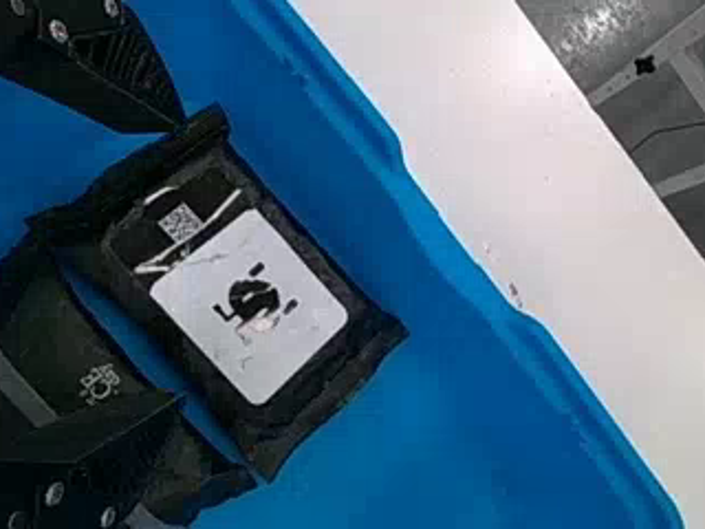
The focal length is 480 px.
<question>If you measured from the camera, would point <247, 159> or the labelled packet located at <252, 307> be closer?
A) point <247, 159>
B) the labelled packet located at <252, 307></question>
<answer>B) the labelled packet located at <252, 307></answer>
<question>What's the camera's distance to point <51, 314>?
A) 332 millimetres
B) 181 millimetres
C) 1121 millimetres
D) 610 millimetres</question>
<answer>B) 181 millimetres</answer>
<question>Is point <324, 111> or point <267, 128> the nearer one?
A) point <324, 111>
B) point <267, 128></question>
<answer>A) point <324, 111></answer>
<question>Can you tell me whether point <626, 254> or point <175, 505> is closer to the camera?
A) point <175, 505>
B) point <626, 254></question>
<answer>A) point <175, 505></answer>
